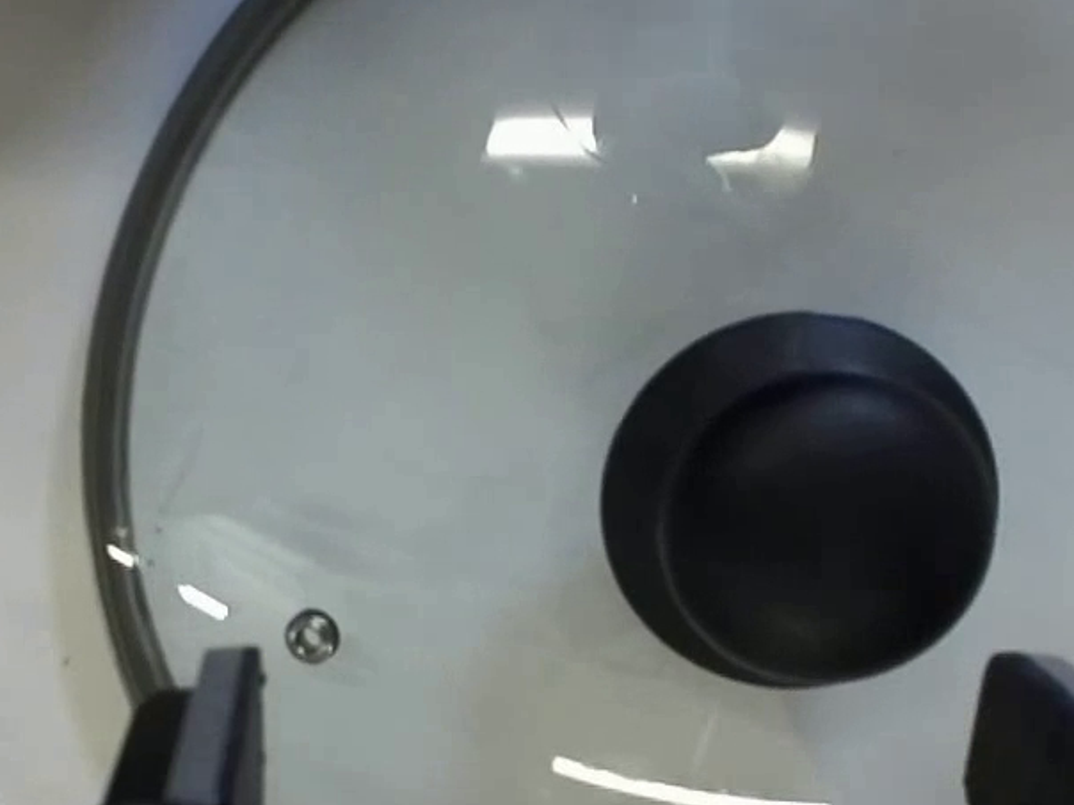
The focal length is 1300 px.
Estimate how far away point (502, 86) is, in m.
0.236
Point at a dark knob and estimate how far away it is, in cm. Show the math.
Position in the image: (797, 470)
Endpoints: (601, 500), (996, 500)
Apparent size = 996 - 601 = 395 px
True size: about 6.0 cm
Depth = focal length * true size / apparent size = 1300 * 6.0 / 395 = 19.7 cm
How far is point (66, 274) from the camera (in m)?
0.253
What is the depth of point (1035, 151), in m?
0.227
